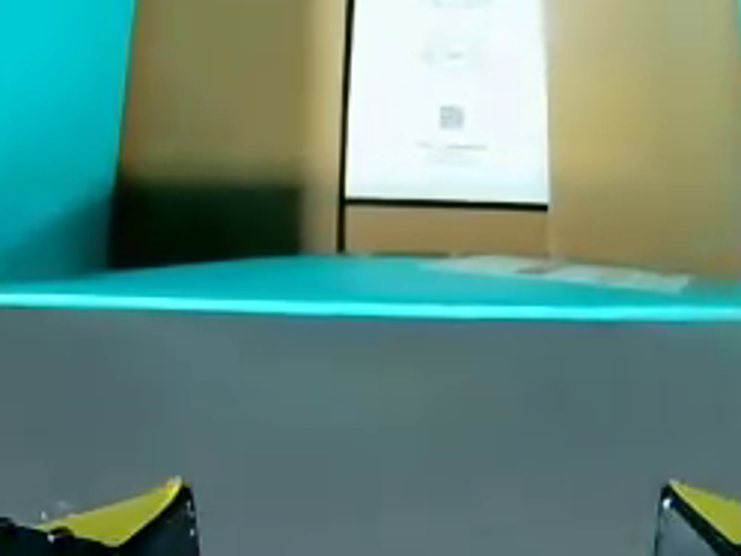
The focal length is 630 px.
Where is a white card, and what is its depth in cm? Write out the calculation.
Position in the image: (444, 19)
Edges: (349, 71), (546, 71)
Size in pixels = 546 - 349 = 197 px
Actual size ≈ 11.3 cm
Depth = focal length × actual size / size in pixels = 630 × 11.3 / 197 = 36.1 cm
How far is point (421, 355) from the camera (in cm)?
35.1
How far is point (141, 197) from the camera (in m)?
0.341
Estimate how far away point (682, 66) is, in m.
0.347
